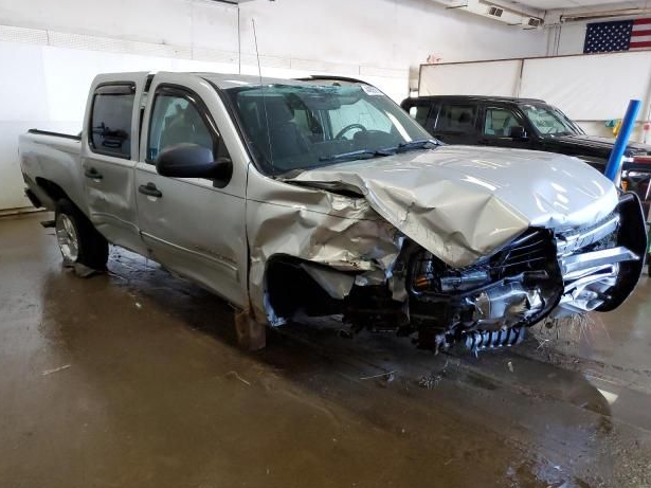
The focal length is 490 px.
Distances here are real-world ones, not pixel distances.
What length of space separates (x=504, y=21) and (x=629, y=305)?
41.2 feet

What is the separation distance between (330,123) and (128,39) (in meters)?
6.16

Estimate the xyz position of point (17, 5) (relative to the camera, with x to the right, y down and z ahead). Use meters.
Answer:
(-4.19, -3.24, 6.72)

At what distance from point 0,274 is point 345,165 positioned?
396 cm

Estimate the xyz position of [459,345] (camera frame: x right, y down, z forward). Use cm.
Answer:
(92, 70, 338)

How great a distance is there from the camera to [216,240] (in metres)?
2.93

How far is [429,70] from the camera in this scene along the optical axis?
12494 mm

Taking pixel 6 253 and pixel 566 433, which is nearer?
pixel 566 433

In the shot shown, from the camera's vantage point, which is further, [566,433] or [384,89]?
[384,89]

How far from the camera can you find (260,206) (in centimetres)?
261

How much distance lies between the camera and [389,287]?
2324 mm

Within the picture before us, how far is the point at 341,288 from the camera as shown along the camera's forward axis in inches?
93.6

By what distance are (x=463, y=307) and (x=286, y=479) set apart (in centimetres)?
110

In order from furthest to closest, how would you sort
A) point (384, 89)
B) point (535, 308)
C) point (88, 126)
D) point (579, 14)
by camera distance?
point (579, 14) → point (384, 89) → point (88, 126) → point (535, 308)

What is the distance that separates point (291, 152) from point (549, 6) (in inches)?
588

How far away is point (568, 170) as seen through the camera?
265 centimetres

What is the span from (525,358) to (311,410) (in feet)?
4.97

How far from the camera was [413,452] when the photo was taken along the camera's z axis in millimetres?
2316

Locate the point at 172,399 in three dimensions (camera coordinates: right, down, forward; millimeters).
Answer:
(-860, 872, 2764)

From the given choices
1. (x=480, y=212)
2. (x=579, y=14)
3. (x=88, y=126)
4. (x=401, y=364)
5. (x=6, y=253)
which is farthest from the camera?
(x=579, y=14)

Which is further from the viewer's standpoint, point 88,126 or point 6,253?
point 6,253

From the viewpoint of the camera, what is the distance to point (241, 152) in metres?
2.73

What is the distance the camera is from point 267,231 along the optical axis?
8.54ft
